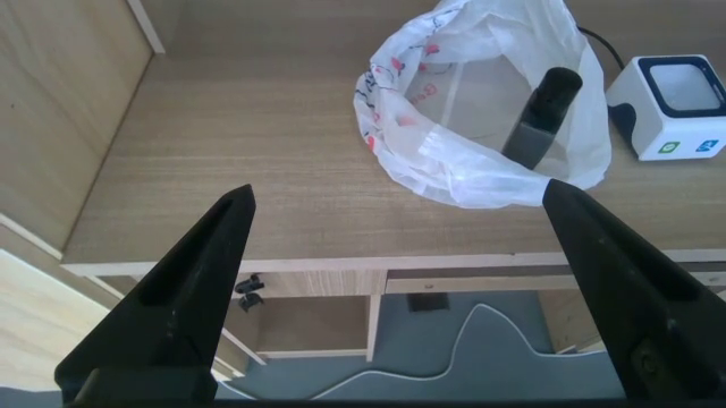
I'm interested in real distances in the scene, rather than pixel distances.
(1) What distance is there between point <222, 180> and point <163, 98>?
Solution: About 16.8 cm
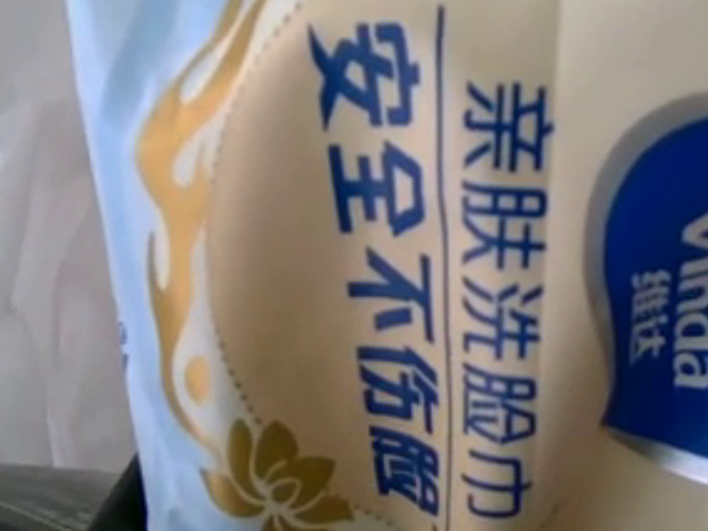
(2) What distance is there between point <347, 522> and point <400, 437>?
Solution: About 1.0 cm
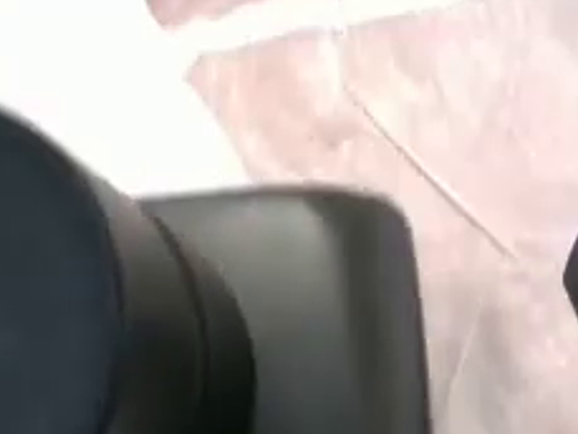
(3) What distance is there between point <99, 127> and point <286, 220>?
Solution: About 9.7 cm
